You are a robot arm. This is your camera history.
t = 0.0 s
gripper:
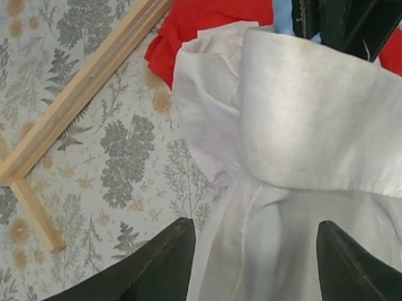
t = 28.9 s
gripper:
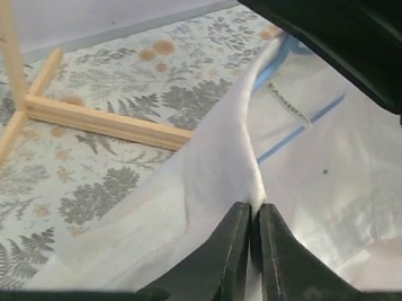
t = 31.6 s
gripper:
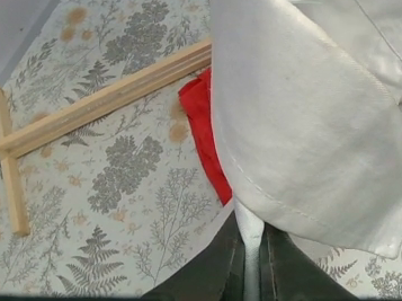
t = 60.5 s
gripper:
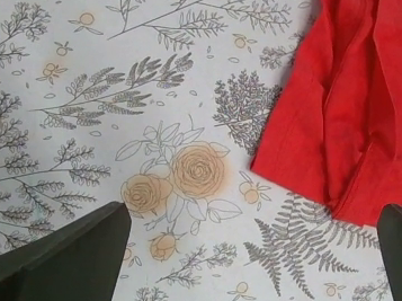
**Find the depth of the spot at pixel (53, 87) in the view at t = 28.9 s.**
75.2 cm.

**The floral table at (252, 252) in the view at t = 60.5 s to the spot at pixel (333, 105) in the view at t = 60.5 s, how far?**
12.6 cm.

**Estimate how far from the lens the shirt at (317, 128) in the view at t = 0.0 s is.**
13.3 cm.

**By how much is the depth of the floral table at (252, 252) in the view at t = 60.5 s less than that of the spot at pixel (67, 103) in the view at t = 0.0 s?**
30.9 cm.

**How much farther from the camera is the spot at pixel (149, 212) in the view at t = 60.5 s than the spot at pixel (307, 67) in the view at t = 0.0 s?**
18.1 cm.

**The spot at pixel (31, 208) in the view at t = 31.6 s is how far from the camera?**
67.4 cm.

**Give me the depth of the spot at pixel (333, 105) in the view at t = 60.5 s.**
32.5 cm.

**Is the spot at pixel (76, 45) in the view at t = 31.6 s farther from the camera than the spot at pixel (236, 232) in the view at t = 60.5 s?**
Yes.

